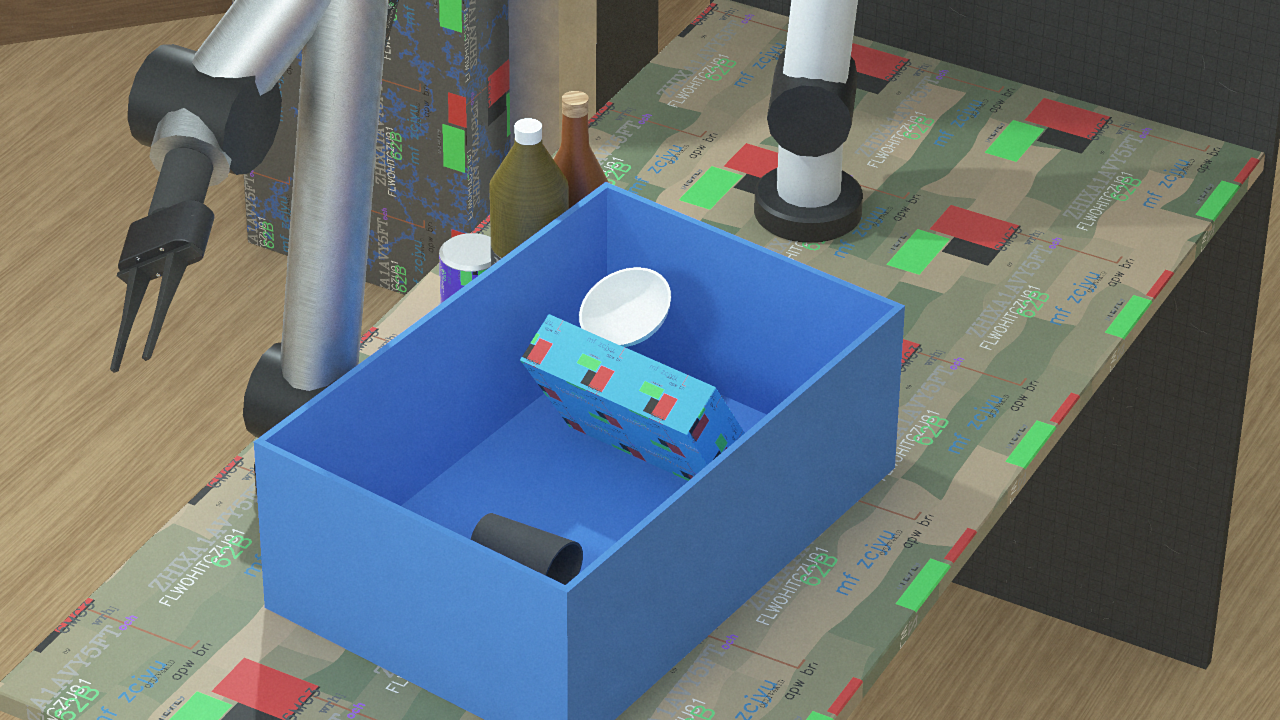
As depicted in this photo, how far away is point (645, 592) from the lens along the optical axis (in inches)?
146.70

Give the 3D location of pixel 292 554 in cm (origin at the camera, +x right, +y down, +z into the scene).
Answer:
(-35.9, 20.1, 383.3)

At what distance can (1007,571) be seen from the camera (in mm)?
5223

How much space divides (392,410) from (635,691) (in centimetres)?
42.2

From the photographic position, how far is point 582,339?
13.153ft

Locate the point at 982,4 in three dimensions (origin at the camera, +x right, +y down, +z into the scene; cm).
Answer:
(43.6, -45.3, 473.4)

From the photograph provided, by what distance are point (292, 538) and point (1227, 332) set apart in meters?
1.514

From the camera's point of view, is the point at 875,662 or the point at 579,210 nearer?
the point at 875,662

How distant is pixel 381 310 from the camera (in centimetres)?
581.2

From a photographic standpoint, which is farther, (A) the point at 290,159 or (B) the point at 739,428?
(A) the point at 290,159

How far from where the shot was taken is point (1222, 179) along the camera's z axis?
4.592 m

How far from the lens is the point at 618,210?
4170 millimetres

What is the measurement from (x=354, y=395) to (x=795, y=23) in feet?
2.581

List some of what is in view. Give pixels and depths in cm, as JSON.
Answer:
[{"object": "cup", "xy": [530, 547], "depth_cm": 389.1}]

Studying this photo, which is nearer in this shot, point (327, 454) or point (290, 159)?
point (327, 454)

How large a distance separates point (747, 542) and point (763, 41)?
1.145 metres

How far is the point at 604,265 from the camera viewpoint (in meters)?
4.221

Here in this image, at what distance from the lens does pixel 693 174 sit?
15.060 feet
